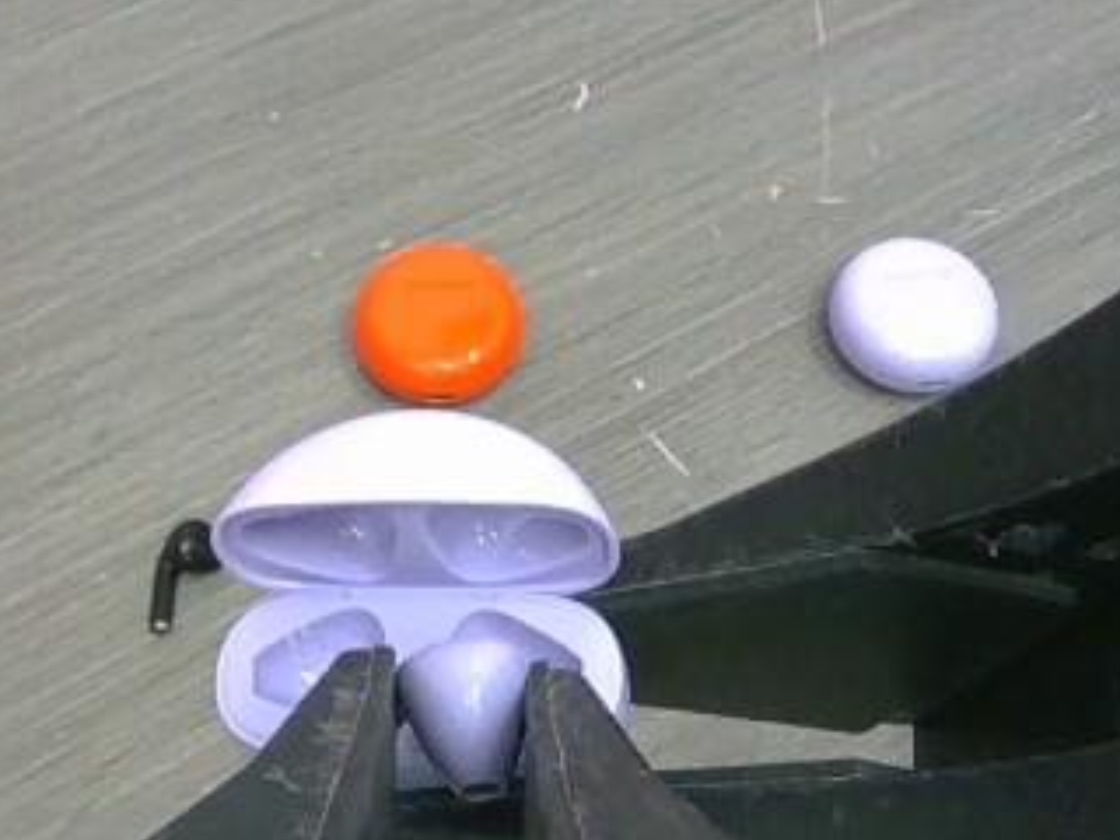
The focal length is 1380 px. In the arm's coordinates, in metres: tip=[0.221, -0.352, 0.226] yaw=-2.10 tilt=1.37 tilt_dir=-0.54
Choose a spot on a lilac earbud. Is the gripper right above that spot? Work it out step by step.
Lilac earbud: pixel (470, 694)
Spot straight below the gripper: (448, 702)
Gap right in the picture: about 0.003 m
Gap up in the picture: about 0.001 m
Picture right, in the arm's axes = (cos(yaw), sin(yaw)) = (cos(-2.10), sin(-2.10)) = (-0.505, -0.863)
Picture up, in the arm's axes = (-sin(yaw), cos(yaw)) = (0.863, -0.505)
Move = gap right * picture right + gap up * picture up = 0.003 * (-0.505, -0.863) + 0.001 * (0.863, -0.505) = (-0.001, -0.003) m
New position = tip + move = (0.221, -0.352) + (-0.001, -0.003) = (0.220, -0.355) m
Distance to move = sqrt((-0.001)^2 + (-0.003)^2) = 0.003 m
Lined up (within 0.02 m)? 0.003 < 0.02, so yes
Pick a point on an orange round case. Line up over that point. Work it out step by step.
Orange round case: pixel (439, 320)
Spot straight below the gripper: (448, 702)
Gap right in the picture: about 0.001 m
Gap up in the picture: about 0.182 m
Picture right, in the arm's axes = (cos(yaw), sin(yaw)) = (cos(-2.10), sin(-2.10)) = (-0.505, -0.863)
Picture up, in the arm's axes = (-sin(yaw), cos(yaw)) = (0.863, -0.505)
Move = gap right * picture right + gap up * picture up = 0.001 * (-0.505, -0.863) + 0.182 * (0.863, -0.505) = (0.157, -0.093) m
New position = tip + move = (0.221, -0.352) + (0.157, -0.093) = (0.378, -0.445) m
Distance to move = sqrt(0.157^2 + (-0.093)^2) = 0.182 m
Lined up to begin with (within 0.02 m)? 0.182 >= 0.02, so no
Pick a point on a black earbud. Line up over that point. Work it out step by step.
Black earbud: pixel (173, 561)
Spot straight below the gripper: (448, 702)
Gap right in the picture: about -0.070 m
Gap up in the picture: about 0.113 m
Picture right, in the arm's axes = (cos(yaw), sin(yaw)) = (cos(-2.10), sin(-2.10)) = (-0.505, -0.863)
Picture up, in the arm's axes = (-sin(yaw), cos(yaw)) = (0.863, -0.505)
Move = gap right * picture right + gap up * picture up = -0.070 * (-0.505, -0.863) + 0.113 * (0.863, -0.505) = (0.133, 0.003) m
New position = tip + move = (0.221, -0.352) + (0.133, 0.003) = (0.354, -0.349) m
Distance to move = sqrt(0.133^2 + 0.003^2) = 0.133 m
Lined up to begin with (within 0.02 m)? 0.133 >= 0.02, so no
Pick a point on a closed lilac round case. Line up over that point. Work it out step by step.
Closed lilac round case: pixel (915, 313)
Spot straight below the gripper: (448, 702)
Gap right in the picture: about 0.138 m
Gap up in the picture: about 0.187 m
Picture right, in the arm's axes = (cos(yaw), sin(yaw)) = (cos(-2.10), sin(-2.10)) = (-0.505, -0.863)
Picture up, in the arm's axes = (-sin(yaw), cos(yaw)) = (0.863, -0.505)
Move = gap right * picture right + gap up * picture up = 0.138 * (-0.505, -0.863) + 0.187 * (0.863, -0.505) = (0.092, -0.214) m
New position = tip + move = (0.221, -0.352) + (0.092, -0.214) = (0.313, -0.566) m
Distance to move = sqrt(0.092^2 + (-0.214)^2) = 0.233 m
Lined up to begin with (within 0.02 m)? 0.233 >= 0.02, so no
